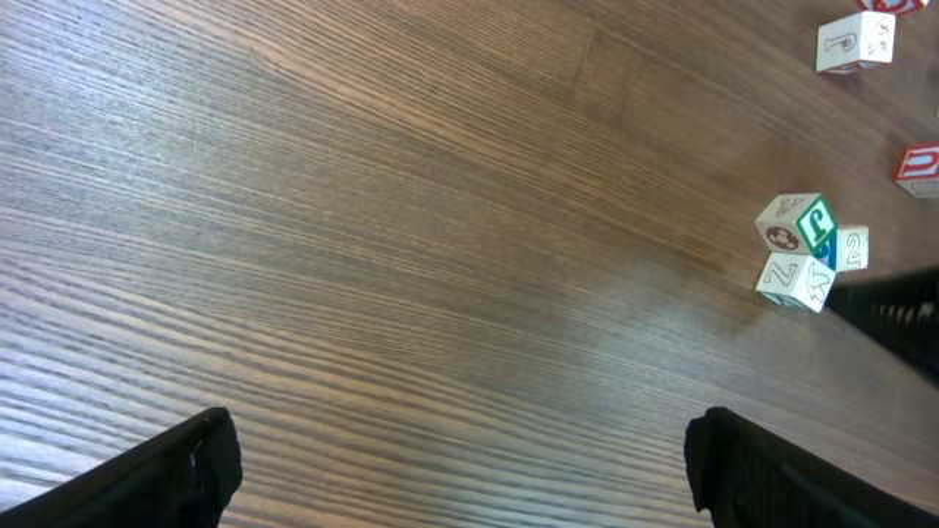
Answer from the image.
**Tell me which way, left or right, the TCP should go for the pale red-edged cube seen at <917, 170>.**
right

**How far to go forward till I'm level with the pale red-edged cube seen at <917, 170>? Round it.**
approx. 28 centimetres

